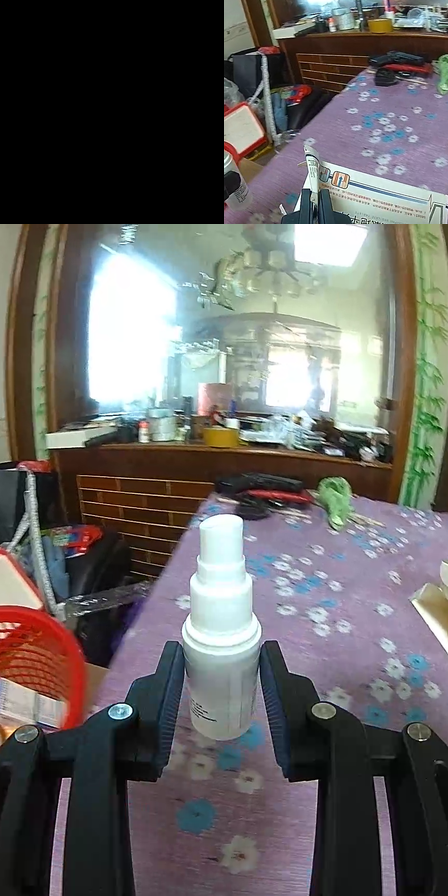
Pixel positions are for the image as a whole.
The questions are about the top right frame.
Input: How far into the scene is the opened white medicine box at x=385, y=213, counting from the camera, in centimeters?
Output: 12.8 centimeters
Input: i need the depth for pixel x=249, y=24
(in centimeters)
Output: 135.7 centimeters
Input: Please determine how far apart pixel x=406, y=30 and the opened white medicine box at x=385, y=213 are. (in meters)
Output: 0.873 meters
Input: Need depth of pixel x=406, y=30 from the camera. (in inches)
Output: 33.4 inches
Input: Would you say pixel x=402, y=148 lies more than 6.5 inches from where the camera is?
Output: yes
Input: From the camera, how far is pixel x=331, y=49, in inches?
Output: 42.4 inches
